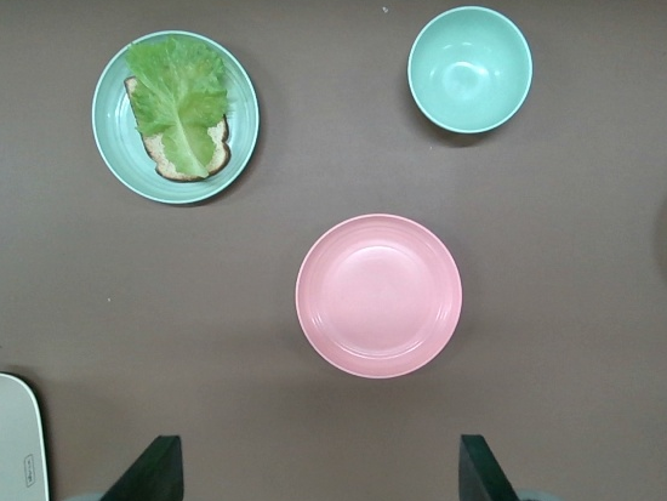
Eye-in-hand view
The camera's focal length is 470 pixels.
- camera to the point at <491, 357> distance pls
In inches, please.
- about 22.7 in
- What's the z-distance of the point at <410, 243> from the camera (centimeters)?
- about 56.8 cm
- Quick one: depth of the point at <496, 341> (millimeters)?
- about 575 mm
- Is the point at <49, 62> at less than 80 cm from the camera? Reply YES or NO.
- YES
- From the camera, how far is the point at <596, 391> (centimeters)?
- about 56.7 cm
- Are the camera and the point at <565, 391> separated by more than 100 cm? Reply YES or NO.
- NO
